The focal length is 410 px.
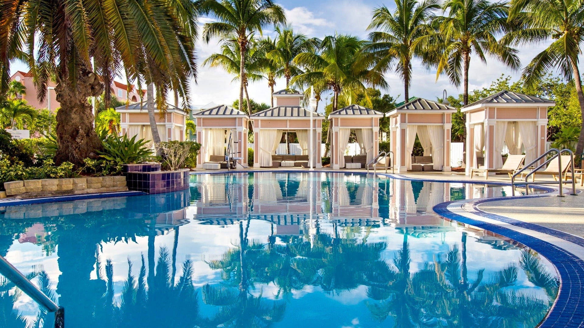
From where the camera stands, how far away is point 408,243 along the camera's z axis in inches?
205

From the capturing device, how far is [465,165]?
1911 centimetres

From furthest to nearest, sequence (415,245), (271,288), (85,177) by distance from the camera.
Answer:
(85,177)
(415,245)
(271,288)

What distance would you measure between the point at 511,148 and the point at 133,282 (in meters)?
18.9

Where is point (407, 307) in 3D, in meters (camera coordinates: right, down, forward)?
(0.91, 1.13, 3.27)

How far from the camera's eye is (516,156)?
1485 centimetres

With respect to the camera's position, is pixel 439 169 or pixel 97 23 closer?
pixel 97 23

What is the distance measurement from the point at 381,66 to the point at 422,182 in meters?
10.2

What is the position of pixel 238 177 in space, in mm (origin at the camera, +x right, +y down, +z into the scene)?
(-2196, 554, 16891)

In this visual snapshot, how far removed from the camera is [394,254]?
4695mm

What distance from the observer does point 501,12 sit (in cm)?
2048

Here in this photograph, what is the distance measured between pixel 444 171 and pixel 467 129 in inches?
102

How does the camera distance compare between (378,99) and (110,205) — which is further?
(378,99)

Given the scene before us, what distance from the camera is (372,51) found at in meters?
23.1

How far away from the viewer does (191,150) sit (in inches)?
672

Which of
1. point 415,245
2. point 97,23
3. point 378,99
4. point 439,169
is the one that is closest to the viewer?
point 415,245

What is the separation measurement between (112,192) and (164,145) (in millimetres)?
3811

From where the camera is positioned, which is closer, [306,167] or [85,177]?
[85,177]

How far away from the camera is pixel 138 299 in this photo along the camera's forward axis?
3.37m

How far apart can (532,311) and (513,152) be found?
1768 cm

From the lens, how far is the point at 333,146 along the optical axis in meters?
22.8

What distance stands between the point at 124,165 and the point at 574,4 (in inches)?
692

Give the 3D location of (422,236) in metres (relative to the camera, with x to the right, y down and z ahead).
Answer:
(1.77, 0.98, 5.59)
